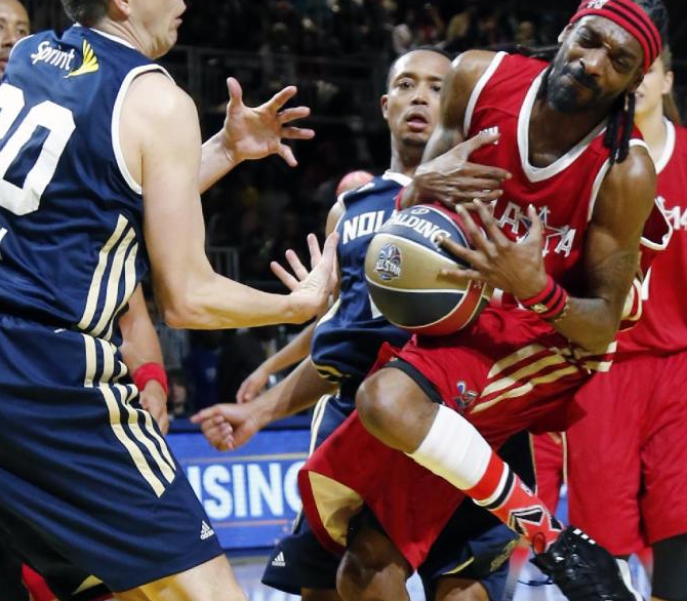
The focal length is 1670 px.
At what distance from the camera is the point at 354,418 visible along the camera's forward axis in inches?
178

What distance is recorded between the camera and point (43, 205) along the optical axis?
3.61m

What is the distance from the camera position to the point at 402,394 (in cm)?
413

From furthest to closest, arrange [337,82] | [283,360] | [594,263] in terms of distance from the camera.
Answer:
[337,82] → [283,360] → [594,263]

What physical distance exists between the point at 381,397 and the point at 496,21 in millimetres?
17995

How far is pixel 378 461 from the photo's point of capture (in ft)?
14.5

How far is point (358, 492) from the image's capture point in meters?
4.46

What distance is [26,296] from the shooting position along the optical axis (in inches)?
141

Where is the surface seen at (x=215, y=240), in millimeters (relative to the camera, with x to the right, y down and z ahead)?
(-1208, -568, 15788)

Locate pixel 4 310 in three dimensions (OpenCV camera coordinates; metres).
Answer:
(-0.74, 0.02, 3.62)

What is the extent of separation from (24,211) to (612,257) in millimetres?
1536

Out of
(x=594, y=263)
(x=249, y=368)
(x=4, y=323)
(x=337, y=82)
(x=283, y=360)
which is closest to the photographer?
(x=4, y=323)

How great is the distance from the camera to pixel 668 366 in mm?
5623

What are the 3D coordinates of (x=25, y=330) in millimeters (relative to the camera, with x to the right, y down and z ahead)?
(-683, 65, 3573)

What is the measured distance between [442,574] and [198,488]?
6.15 meters

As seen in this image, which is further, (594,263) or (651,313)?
(651,313)

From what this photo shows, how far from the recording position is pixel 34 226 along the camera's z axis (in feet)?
11.8

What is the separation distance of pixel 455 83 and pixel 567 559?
129 cm

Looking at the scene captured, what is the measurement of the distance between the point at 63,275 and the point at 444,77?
63.2 inches

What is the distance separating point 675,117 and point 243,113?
2.21m

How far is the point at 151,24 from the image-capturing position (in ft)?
12.7

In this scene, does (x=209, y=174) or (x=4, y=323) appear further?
(x=209, y=174)
